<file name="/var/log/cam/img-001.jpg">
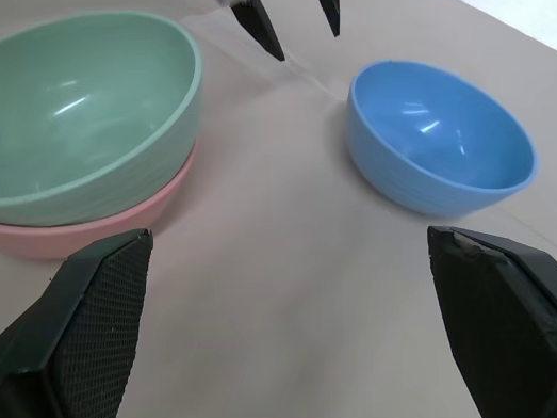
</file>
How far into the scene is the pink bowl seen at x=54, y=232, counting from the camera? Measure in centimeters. ~16.0 centimeters
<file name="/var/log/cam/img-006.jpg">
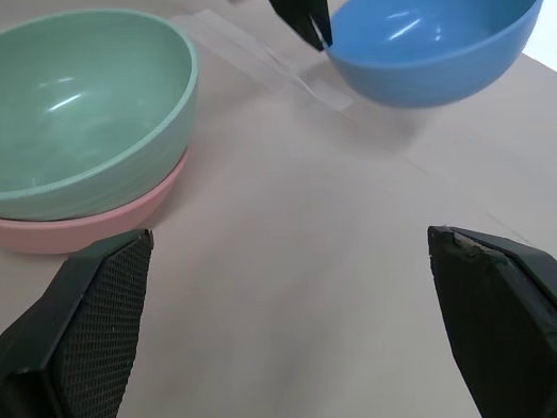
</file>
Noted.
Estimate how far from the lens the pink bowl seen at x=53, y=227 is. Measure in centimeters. ~16.4 centimeters
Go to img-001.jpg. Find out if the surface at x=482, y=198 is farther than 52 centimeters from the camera nope
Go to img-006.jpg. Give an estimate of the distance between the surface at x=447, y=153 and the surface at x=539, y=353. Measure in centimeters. ~36.2 centimeters
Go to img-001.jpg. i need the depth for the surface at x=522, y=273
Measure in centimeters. ~7.2 centimeters
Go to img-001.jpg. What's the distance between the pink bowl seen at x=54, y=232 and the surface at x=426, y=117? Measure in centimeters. ~28.9 centimeters
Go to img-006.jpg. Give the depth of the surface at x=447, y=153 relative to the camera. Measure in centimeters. ~39.9 centimeters
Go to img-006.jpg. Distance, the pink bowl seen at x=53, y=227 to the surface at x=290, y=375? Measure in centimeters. ~13.1 centimeters
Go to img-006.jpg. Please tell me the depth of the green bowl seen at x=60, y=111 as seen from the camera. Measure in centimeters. ~24.6 centimeters
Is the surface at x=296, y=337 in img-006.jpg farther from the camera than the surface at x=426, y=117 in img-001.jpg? nope
